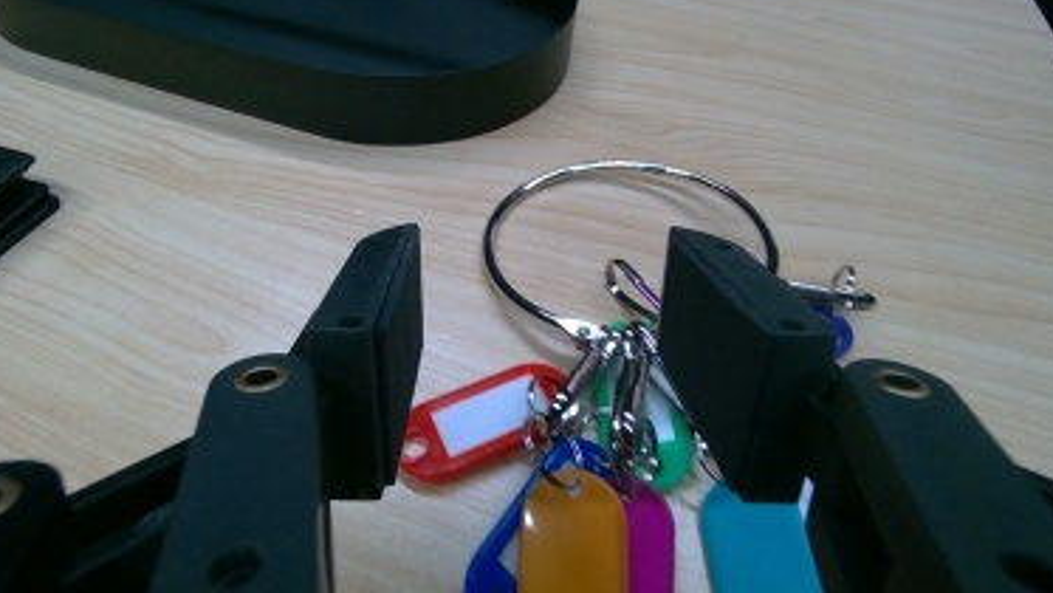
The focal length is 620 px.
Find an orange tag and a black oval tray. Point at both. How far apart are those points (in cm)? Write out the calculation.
Orange tag: at (574, 518), depth: about 12.4 cm
Black oval tray: at (376, 32), depth: about 29.3 cm
Offset in the image plane: about 17.5 cm
Depth offset = 29.3 - 12.4 = 16.9 cm
Distance = sqrt(offset in the image plane^2 + depth offset^2) = sqrt(17.5^2 + 16.9^2) = 24.3 cm
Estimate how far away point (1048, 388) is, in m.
0.172
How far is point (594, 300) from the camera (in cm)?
18.7
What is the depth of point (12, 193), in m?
0.196
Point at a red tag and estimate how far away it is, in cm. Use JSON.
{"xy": [467, 424], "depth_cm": 15.1}
